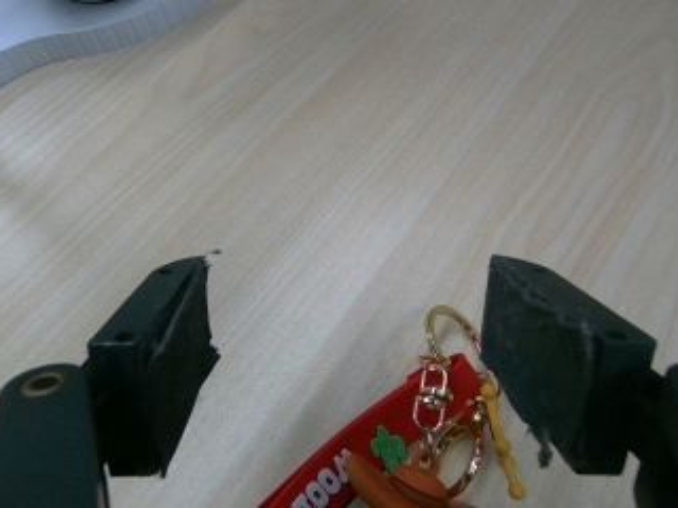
Q1. Which one is closer to the lens, the spot at pixel [520, 128] or the red keychain at pixel [369, 466], in this image?
A) the red keychain at pixel [369, 466]
B) the spot at pixel [520, 128]
A1. A)

Q2. The spot at pixel [102, 348] closer than the spot at pixel [333, 242]?
A) Yes
B) No
A2. A)

Q3. Estimate how far from the lens the spot at pixel [558, 384] is.
A) 2 in
B) 3 in
A3. B)

